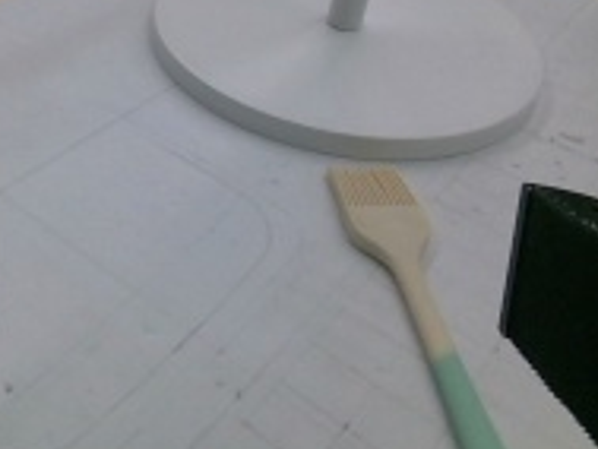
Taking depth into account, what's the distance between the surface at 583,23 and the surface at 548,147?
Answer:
about 14.9cm
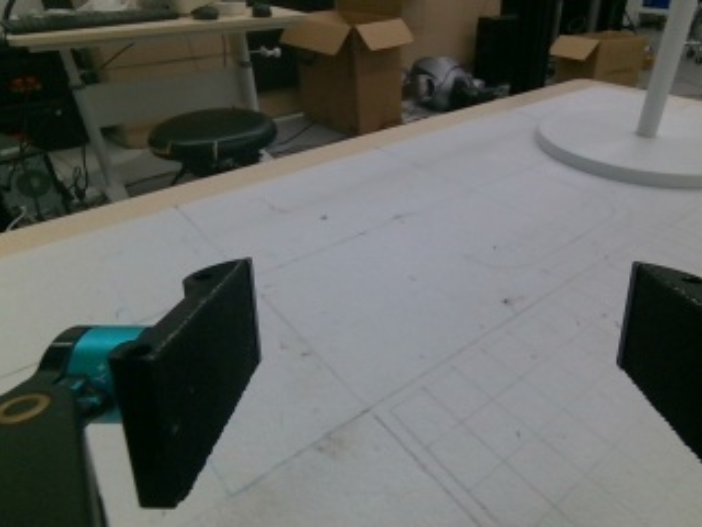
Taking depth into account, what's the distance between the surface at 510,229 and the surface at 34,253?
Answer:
about 33.1cm
